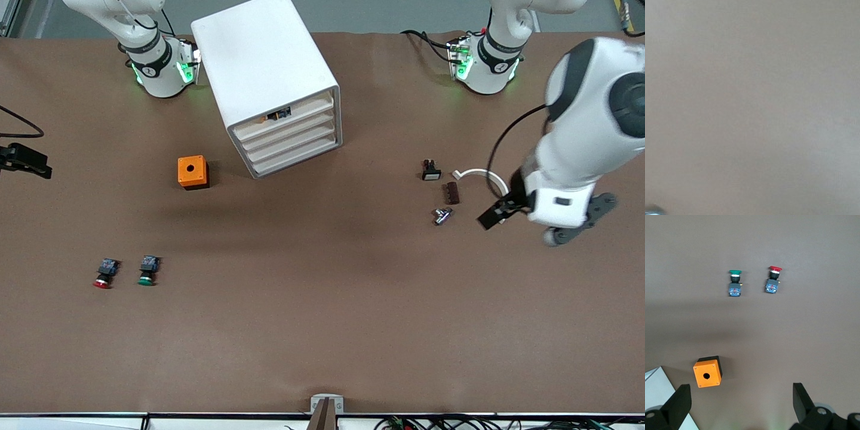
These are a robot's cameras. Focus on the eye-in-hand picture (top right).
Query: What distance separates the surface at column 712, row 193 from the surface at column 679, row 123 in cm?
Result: Just about 10.1 centimeters.
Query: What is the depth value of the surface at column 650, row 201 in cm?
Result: Maybe 48.3 centimeters.
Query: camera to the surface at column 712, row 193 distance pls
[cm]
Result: It's about 49.6 centimeters away.
